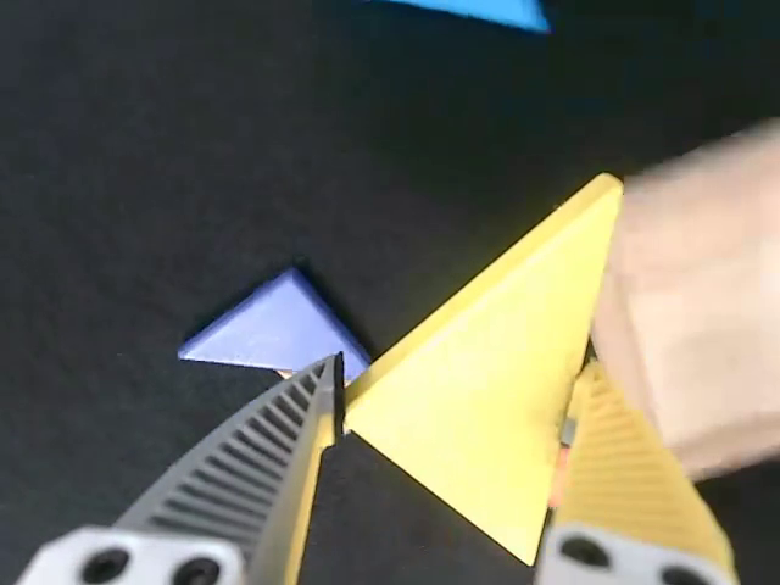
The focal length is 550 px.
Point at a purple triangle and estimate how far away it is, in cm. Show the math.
Pixel: (274, 327)
Edge pixels: (272, 369), (284, 272)
Size in pixels = sqrt((284 - 272)^2 + (369 - 272)^2) = 98 px
True size ≈ 3.2 cm
Depth = focal length * true size / size in pixels = 550 * 3.2 / 98 = 18.0 cm
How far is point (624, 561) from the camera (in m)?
0.069
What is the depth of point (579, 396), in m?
0.113
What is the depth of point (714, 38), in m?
0.140
